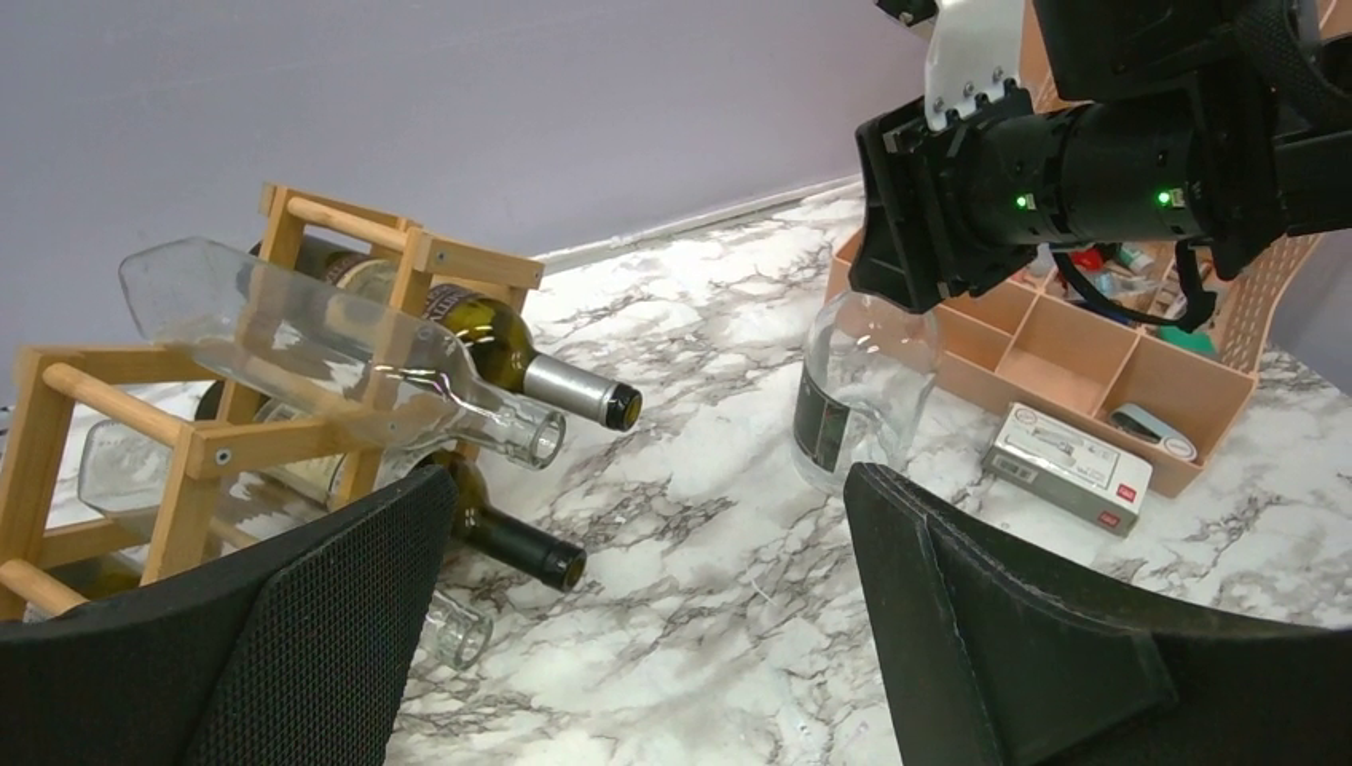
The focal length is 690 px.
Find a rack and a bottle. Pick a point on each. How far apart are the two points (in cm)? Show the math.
Rack: at (67, 375), depth ≈ 32.3 cm
Bottle: at (871, 350), depth ≈ 45.2 cm
Offset in the image plane ≈ 41.6 cm
Depth offset = 45.2 − 32.3 = 12.9 cm
Distance = √(offset in the image plane² + depth offset²) = √(41.6² + 12.9²) = 43.6 cm
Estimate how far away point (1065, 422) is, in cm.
56.0
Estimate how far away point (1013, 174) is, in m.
0.291
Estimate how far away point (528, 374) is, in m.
0.423
